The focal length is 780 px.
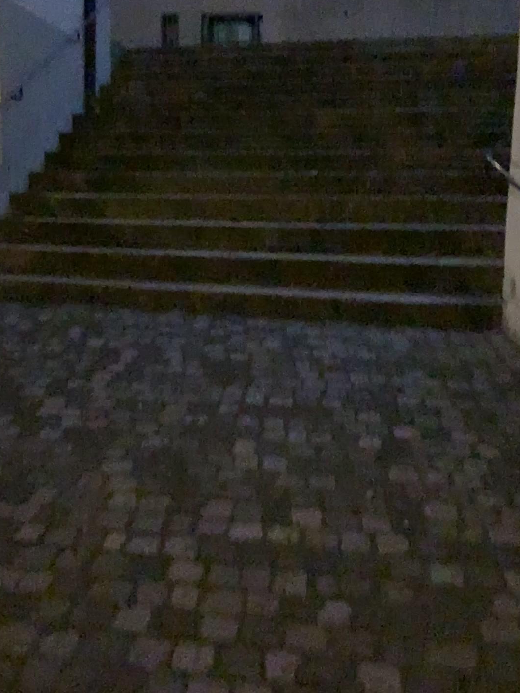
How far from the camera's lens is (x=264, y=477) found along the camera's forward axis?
2.62 m

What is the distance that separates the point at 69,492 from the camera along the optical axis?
99.5 inches

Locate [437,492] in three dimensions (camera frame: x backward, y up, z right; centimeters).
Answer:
(-255, -46, 57)

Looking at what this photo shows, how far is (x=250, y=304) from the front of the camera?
454 centimetres

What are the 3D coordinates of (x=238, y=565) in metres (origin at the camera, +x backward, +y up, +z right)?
(-2.16, -0.59, -0.06)

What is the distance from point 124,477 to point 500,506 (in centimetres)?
121

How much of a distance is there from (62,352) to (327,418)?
1498mm

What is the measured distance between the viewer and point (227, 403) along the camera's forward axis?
3224mm

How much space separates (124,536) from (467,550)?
3.20 feet

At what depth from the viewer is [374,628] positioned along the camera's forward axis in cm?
193

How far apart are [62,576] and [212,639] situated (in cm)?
48

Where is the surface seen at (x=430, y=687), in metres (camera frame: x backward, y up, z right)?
(-1.75, -0.73, 0.37)

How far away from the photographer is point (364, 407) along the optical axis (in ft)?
10.4

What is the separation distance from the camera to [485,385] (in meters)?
3.44

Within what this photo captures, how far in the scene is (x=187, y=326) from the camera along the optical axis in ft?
13.9

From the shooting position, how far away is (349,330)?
166 inches
